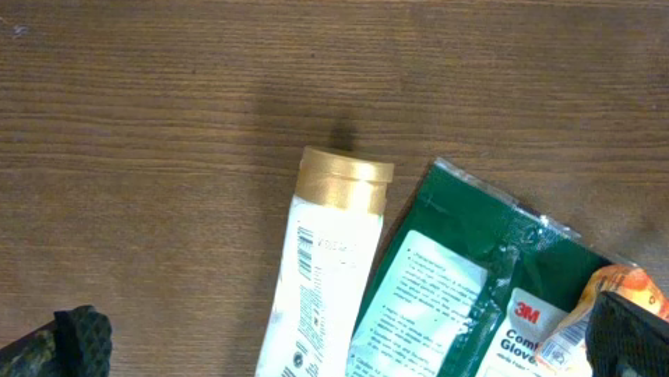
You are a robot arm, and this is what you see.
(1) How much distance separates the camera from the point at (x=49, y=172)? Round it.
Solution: 27 cm
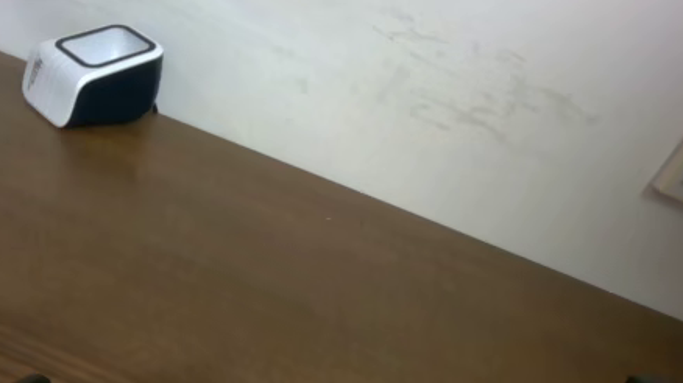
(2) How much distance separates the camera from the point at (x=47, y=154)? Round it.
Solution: 45 cm
